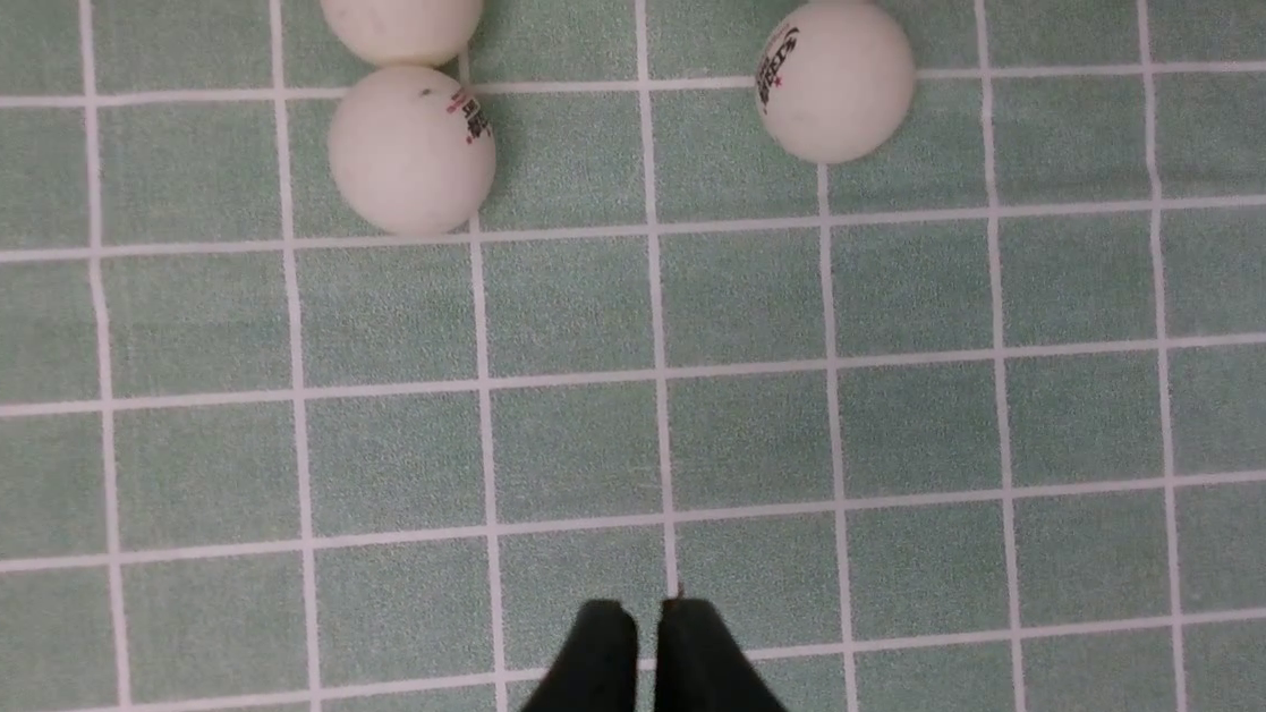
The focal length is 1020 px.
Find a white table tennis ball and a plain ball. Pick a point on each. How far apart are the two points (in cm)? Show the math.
White table tennis ball: at (835, 66), depth ≈ 24.5 cm
Plain ball: at (398, 43), depth ≈ 24.4 cm
Offset in the image plane ≈ 10.4 cm
Depth offset = 24.5 − 24.4 = 0.1 cm
Straight-line distance = √(offset in the image plane² + depth offset²) = √(10.4² + 0.1²) = 10.4 cm
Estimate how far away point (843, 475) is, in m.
0.280
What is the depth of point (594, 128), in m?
0.275
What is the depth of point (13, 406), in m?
0.259
